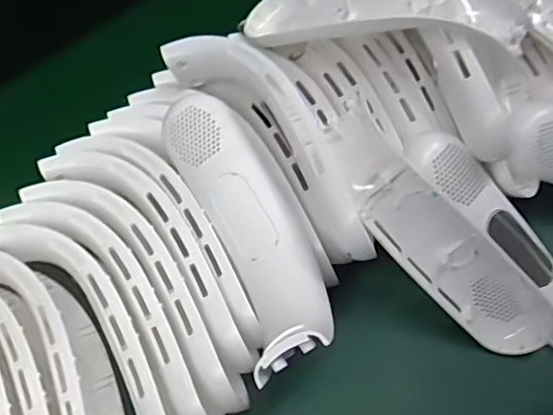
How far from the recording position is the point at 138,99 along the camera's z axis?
0.427 m

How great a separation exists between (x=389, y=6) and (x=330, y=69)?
64 mm

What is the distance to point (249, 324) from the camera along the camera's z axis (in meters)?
0.325

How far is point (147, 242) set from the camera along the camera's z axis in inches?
13.89

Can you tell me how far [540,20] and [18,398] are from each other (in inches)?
16.25

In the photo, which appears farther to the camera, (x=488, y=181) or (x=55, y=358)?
(x=488, y=181)

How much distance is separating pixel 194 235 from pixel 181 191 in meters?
0.033

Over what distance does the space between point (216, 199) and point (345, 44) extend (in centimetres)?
16.7

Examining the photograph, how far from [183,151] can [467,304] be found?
0.209m

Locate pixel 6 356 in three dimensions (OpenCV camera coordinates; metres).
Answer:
(-0.149, 0.083, 0.322)

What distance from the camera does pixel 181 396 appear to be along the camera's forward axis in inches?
12.13

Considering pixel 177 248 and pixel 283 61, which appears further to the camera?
pixel 283 61

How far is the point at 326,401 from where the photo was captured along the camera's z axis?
34.2cm

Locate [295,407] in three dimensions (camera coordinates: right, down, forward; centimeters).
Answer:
(1.2, 12.4, 34.4)

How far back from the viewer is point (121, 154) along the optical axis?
0.386m

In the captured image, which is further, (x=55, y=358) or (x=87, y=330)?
(x=87, y=330)

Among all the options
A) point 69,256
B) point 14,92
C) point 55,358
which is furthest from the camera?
point 14,92

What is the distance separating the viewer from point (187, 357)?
12.56 inches

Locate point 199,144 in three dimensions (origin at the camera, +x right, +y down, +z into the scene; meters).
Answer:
(-0.048, -0.040, 0.363)

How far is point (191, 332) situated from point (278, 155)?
12.9 centimetres

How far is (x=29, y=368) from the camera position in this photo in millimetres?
318

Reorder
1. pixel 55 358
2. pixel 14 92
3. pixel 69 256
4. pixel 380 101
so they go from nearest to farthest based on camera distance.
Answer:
pixel 55 358, pixel 69 256, pixel 380 101, pixel 14 92

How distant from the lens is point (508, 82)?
412 millimetres
